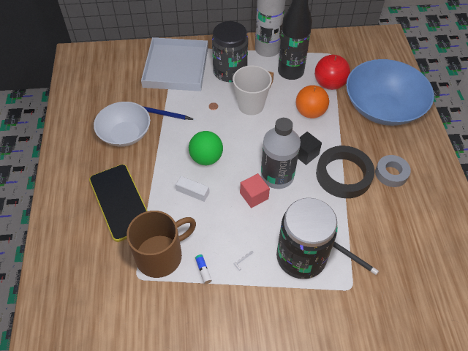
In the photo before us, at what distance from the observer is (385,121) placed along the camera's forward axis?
99.1 cm

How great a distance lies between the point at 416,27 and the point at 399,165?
5.759 ft

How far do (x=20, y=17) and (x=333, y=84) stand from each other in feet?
4.563

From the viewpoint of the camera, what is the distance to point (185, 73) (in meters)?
1.134

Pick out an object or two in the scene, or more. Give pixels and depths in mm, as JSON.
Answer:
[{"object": "cup", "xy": [251, 83], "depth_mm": 1071}, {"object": "jar", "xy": [306, 238], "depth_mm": 757}]

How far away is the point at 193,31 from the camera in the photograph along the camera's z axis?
1387 millimetres

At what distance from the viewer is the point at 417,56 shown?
7.745 ft

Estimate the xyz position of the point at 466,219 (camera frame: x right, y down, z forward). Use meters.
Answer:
(0.426, 0.080, 0.928)

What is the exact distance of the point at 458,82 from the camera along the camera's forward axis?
7.438 ft

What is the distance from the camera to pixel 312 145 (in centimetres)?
97.5

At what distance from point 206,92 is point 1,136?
4.346 feet

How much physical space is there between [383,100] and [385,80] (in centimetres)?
4.9

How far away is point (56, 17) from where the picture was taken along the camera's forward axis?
194.0 cm

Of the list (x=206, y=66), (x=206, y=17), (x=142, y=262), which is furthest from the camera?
(x=206, y=17)

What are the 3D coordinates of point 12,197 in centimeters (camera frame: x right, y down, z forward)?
(-83.6, 8.2, 191.3)

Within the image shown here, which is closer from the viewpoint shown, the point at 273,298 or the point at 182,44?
the point at 273,298

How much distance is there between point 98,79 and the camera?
1128 mm

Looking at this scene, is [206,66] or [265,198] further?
[206,66]
